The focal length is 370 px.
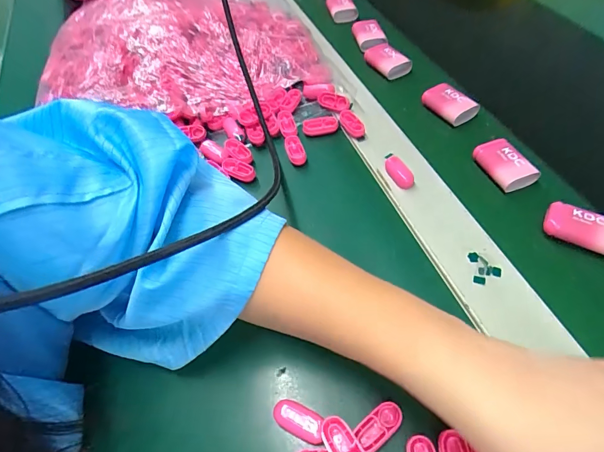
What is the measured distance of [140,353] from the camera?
0.238m

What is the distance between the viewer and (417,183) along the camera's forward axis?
31.6 centimetres

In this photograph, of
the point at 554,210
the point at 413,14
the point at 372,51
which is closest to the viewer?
the point at 554,210

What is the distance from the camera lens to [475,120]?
0.373 m

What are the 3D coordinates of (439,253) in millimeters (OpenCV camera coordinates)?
(105, 22, 279)

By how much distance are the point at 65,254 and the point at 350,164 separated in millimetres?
229

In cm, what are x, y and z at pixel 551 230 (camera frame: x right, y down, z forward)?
(19.0, 0.3, 27.4)

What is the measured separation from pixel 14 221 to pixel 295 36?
1.065 feet

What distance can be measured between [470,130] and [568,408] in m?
0.287

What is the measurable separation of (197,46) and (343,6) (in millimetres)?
228

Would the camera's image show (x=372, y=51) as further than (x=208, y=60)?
Yes

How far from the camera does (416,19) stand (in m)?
0.638

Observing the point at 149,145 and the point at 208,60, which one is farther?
the point at 208,60

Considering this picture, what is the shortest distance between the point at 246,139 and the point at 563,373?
0.307 m

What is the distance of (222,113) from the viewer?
37.2 centimetres

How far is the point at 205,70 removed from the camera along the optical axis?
0.376 meters

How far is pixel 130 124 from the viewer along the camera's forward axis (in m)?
0.208

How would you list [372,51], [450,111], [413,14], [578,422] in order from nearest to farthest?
[578,422]
[450,111]
[372,51]
[413,14]

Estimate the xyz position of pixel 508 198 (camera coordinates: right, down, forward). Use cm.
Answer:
(17.6, -2.4, 31.1)

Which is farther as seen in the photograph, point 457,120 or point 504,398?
point 457,120

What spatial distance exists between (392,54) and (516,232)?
0.254 meters

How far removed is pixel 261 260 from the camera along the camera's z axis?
199 mm

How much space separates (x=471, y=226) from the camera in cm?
28.1
